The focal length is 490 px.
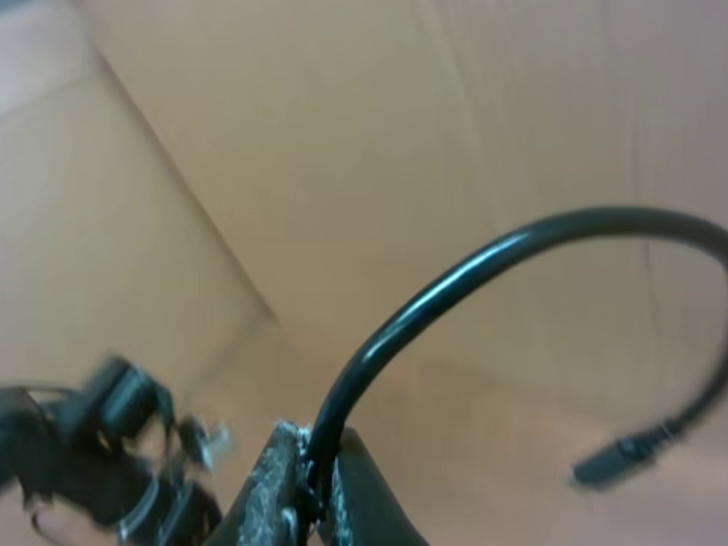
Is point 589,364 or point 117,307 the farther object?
point 117,307

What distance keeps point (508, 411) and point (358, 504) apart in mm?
710

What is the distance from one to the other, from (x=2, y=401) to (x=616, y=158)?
54.0 cm

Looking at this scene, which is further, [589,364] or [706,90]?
[589,364]

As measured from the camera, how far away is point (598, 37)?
36.9cm

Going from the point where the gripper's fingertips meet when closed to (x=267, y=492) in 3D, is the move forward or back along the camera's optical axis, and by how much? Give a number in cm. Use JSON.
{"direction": "back", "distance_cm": 2.9}

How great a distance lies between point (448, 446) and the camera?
71.7 centimetres

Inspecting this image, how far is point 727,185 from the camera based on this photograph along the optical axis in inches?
15.39

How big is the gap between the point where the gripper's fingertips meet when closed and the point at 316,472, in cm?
1.4

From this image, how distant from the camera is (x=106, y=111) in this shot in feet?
2.898

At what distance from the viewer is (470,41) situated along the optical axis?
426mm

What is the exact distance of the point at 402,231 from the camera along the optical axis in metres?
0.659

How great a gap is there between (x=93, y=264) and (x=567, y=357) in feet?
2.752

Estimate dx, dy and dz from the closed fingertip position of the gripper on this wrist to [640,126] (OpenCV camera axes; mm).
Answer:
(222, -149, 301)

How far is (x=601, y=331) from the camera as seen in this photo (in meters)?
0.570

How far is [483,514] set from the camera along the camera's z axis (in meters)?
0.618

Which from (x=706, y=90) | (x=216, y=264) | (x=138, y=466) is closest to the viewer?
(x=706, y=90)

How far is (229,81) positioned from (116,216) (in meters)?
0.423

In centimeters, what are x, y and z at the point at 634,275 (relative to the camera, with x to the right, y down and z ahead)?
(26.2, 0.2, 49.6)

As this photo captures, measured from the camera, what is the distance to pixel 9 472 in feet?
1.160

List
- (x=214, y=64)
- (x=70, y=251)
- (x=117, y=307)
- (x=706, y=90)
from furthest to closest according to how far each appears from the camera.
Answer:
1. (x=117, y=307)
2. (x=70, y=251)
3. (x=214, y=64)
4. (x=706, y=90)

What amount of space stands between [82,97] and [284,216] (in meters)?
0.440

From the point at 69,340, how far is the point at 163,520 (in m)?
0.639

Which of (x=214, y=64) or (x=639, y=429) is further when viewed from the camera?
(x=214, y=64)

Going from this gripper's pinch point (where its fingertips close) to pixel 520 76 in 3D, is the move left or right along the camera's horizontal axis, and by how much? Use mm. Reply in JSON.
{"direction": "right", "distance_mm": 139}

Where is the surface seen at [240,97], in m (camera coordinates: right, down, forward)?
(-0.175, -0.248, 0.682)

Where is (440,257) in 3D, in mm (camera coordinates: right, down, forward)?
(98, -21, 648)
